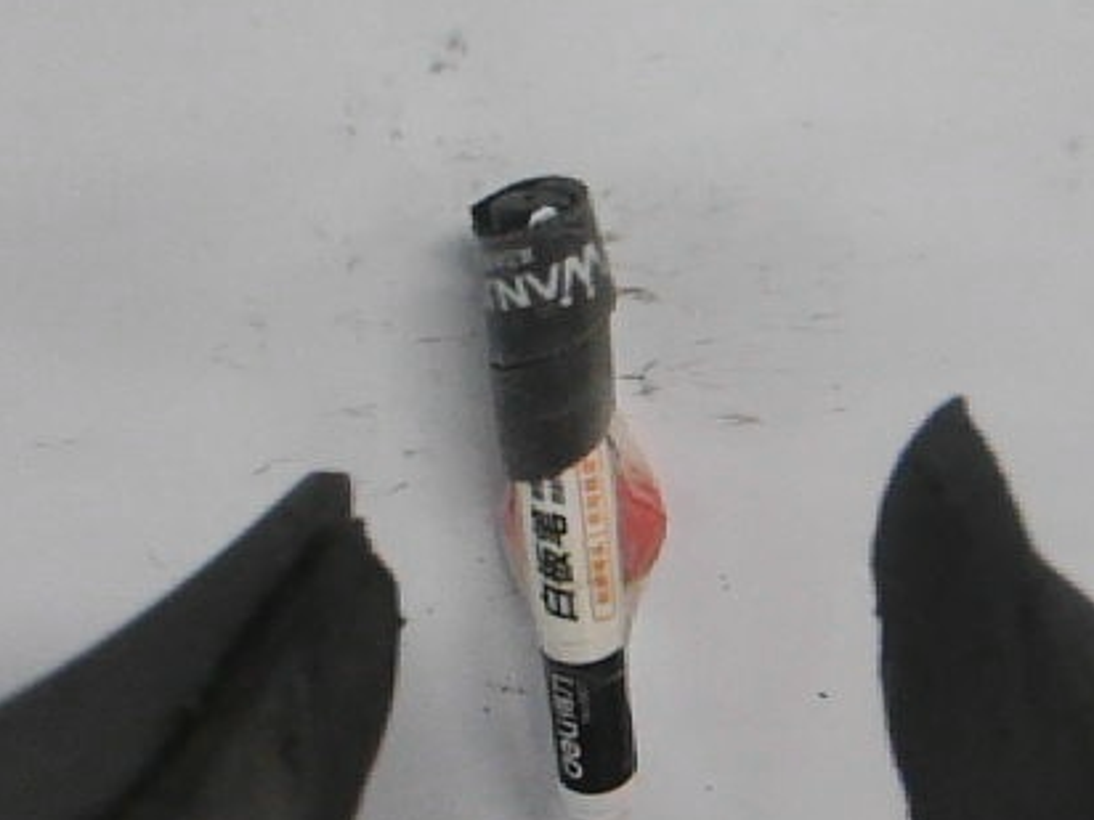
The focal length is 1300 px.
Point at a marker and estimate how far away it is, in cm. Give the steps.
Position in the image: (556, 540)
Opposite edges: (535, 177), (623, 790)
Span in the image = √((623 − 535)² + (790 − 177)²) = 619 px
Real span ≈ 11.0 cm
Depth = focal length × real span / span in the image = 1300 × 11.0 / 619 = 23.1 cm
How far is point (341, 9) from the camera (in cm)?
21.1
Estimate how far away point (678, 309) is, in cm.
22.8
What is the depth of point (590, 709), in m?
0.22
